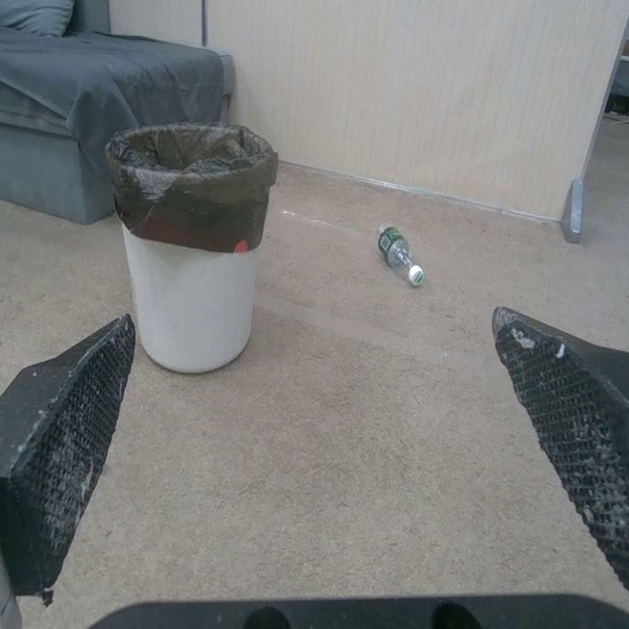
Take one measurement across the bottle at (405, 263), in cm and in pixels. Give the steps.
True span: about 15.7 cm
Opposite edges: (379, 229), (420, 284)
Span in pixels = sqrt((420 - 379)^2 + (284 - 229)^2) = 69 px
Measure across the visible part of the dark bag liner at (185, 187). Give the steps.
True span: about 21.2 cm
Opposite edges: (114, 185), (268, 190)
Span in pixels = sqrt((268 - 114)^2 + (190 - 185)^2) = 154 px
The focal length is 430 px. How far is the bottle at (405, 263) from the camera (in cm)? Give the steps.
Depth = focal length * true span / span in pixels = 430 * 15.7 / 69 = 97.8 cm
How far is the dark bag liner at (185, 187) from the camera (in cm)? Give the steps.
Depth = focal length * true span / span in pixels = 430 * 21.2 / 154 = 59.2 cm
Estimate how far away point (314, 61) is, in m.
1.473
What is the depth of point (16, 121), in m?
1.032
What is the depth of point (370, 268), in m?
1.015
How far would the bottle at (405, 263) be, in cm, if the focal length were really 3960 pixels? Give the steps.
Depth = focal length * true span / span in pixels = 3960 * 15.7 / 69 = 901.0 cm
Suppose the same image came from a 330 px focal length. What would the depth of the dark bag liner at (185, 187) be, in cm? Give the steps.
Depth = focal length * true span / span in pixels = 330 * 21.2 / 154 = 45.4 cm
